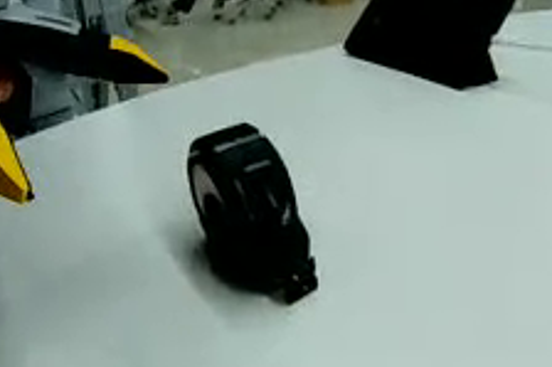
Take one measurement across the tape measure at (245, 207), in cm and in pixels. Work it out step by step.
Actual span ≈ 10.0 cm
Edge pixels: (220, 132), (273, 291)
Apparent span = √((273 − 220)² + (291 − 132)²) = 168 px
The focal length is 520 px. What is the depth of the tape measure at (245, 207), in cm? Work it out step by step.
Depth = focal length × actual span / apparent span = 520 × 10.0 / 168 = 31.0 cm
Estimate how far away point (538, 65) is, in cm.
68.6
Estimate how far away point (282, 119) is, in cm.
53.4
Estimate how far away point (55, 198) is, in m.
0.422
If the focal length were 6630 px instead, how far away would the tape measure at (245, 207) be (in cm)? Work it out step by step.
Depth = focal length × actual span / apparent span = 6630 × 10.0 / 168 = 394.6 cm
